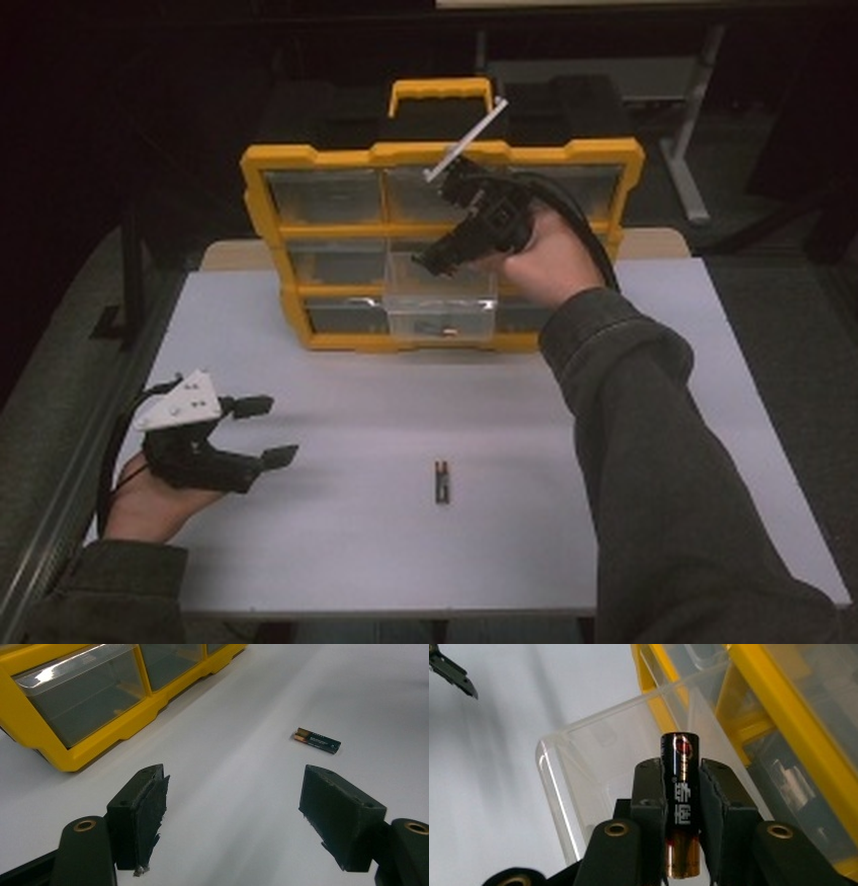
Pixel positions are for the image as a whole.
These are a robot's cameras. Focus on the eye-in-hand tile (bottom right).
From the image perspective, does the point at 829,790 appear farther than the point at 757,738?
No

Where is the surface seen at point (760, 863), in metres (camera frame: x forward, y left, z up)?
(0.064, -0.026, -0.022)

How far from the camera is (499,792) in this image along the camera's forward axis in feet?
1.096

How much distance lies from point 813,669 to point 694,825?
6.9 cm

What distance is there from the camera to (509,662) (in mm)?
400

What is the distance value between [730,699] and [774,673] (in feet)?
0.181

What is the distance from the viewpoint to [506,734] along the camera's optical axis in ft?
1.183

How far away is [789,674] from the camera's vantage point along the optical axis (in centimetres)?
10.8

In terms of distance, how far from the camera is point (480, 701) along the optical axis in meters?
0.380

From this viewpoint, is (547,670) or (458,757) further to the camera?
(547,670)

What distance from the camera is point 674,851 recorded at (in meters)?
0.093

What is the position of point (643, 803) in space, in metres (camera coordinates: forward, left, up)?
(0.077, 0.000, -0.010)

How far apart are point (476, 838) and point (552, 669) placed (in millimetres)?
225

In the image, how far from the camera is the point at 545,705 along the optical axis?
37.1 centimetres

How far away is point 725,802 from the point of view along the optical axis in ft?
0.246

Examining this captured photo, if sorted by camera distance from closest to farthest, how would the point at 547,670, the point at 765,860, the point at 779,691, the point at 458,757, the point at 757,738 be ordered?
the point at 765,860
the point at 779,691
the point at 757,738
the point at 458,757
the point at 547,670

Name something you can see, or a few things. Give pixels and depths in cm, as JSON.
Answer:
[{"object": "small black cylindrical battery", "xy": [680, 802], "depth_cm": 9.6}]

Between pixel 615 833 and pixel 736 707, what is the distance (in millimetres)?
140
